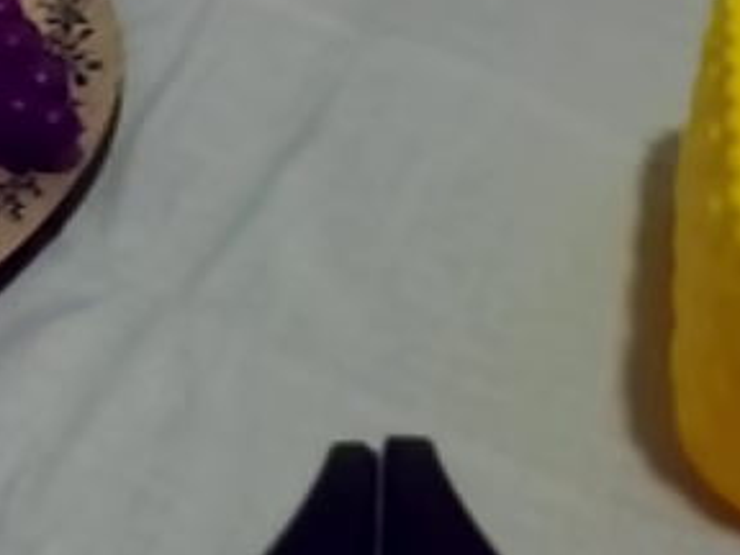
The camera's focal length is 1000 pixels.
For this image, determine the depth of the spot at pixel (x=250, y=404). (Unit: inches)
11.7

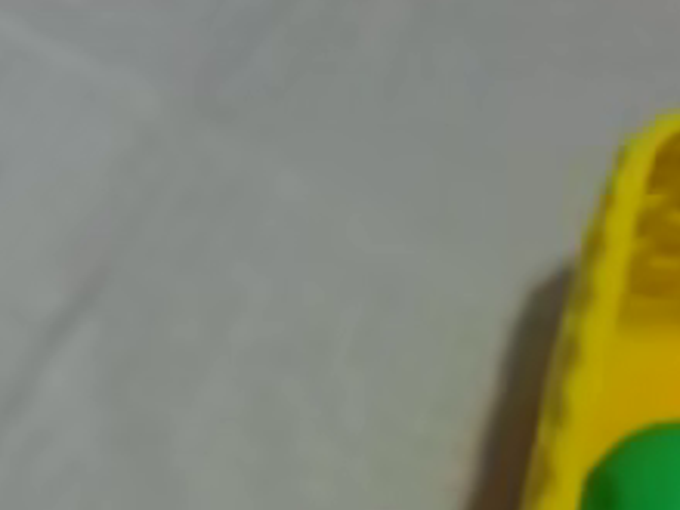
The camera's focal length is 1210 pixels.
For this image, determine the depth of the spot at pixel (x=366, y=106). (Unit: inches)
17.0

